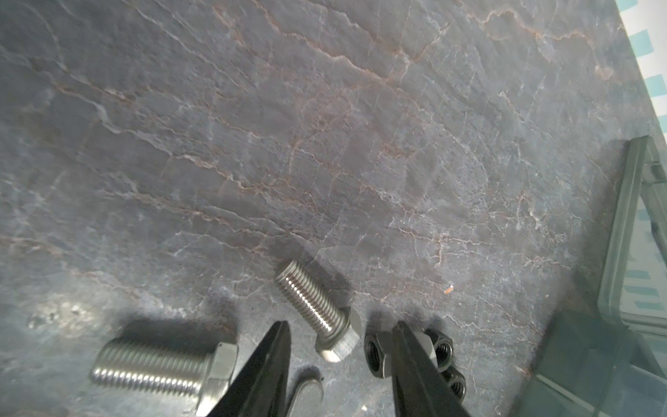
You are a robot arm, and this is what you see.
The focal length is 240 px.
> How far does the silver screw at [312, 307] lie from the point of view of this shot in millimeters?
126 millimeters
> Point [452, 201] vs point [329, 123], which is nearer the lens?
point [329, 123]
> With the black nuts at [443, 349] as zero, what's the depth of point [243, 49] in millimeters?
-47 millimeters
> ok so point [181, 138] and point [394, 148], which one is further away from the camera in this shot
point [394, 148]
